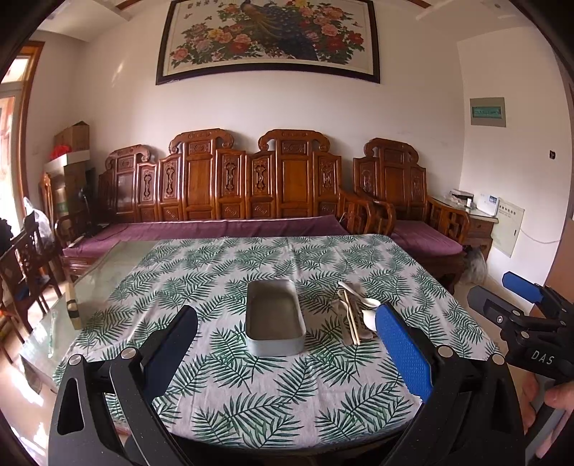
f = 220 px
### Could you estimate how far pixel x=202, y=257 is from the camera?
(1) 79 centimetres (2) 148 centimetres
1

### Depth reading at pixel x=328, y=112?
(1) 36 centimetres (2) 72 centimetres (3) 145 centimetres
3

### camera distance: pixel x=222, y=262 less than pixel x=389, y=315?
(1) Yes (2) No
2

### Tell me how far it is between pixel x=328, y=112 and pixel x=389, y=315.
(1) 172 centimetres (2) 116 centimetres
1

### Checking: how far is pixel x=455, y=289 from my camera right now?
(1) 274 centimetres (2) 133 centimetres (3) 64 centimetres (4) 31 centimetres
2

